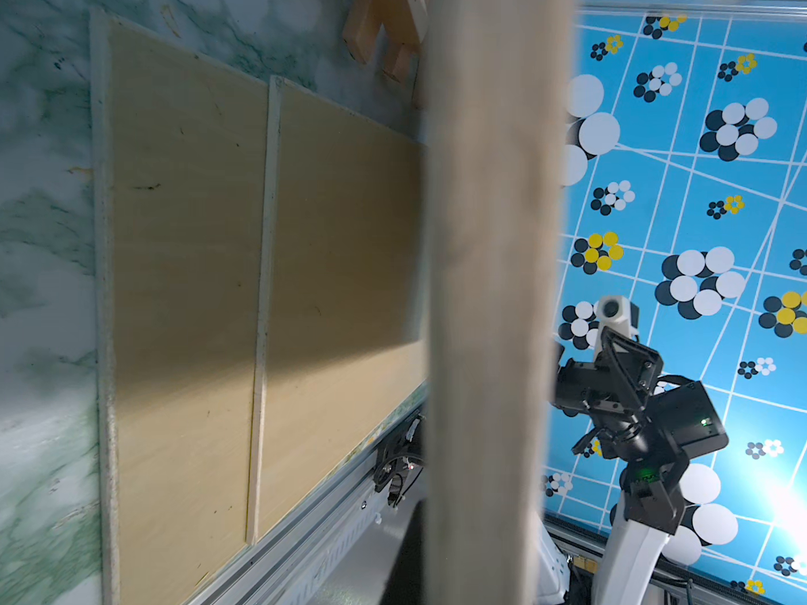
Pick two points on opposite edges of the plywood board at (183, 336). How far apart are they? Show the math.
Physical span ~ 8.6 cm
Endpoints: (99, 336), (255, 336)
Span in pixels = 255 - 99 = 156 px
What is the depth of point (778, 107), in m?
0.686
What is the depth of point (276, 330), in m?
0.272
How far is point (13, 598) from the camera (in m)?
0.167
